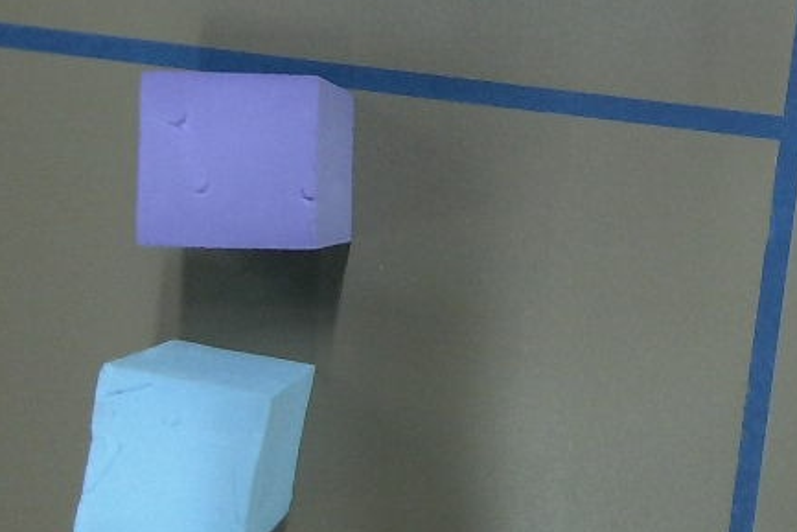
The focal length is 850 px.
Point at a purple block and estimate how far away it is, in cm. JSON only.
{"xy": [243, 151], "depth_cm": 28.9}
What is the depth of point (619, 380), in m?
0.351
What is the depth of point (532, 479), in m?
0.352
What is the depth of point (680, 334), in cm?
35.1
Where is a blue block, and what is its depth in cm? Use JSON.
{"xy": [196, 422], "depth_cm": 28.9}
